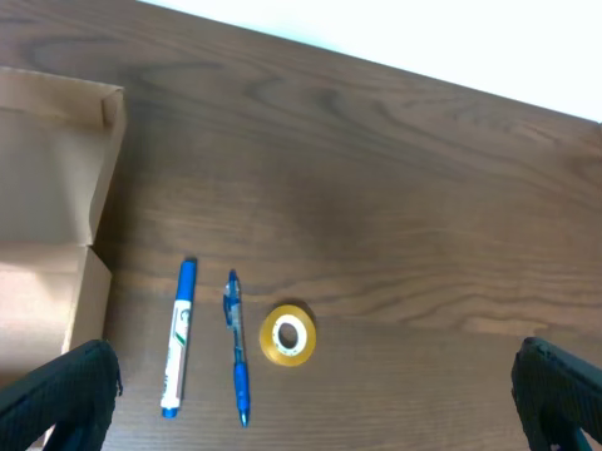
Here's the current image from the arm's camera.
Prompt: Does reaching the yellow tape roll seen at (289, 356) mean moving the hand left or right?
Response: Left.

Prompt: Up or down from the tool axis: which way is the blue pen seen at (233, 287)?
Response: Down.

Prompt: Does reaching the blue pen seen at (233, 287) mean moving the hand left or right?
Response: Left.

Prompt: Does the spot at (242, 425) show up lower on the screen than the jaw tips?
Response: Yes.

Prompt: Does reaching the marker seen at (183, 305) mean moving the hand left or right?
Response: Left.

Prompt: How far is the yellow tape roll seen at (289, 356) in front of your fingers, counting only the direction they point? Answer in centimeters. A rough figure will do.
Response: 23 cm.

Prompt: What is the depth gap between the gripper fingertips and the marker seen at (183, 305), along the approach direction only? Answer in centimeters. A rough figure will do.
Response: 24 cm.

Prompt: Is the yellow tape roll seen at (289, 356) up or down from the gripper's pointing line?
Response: Down.

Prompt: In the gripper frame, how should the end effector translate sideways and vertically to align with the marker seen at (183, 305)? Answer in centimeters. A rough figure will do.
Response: 12 cm to the left / 16 cm down.

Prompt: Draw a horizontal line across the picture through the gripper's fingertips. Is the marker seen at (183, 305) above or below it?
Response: Above.

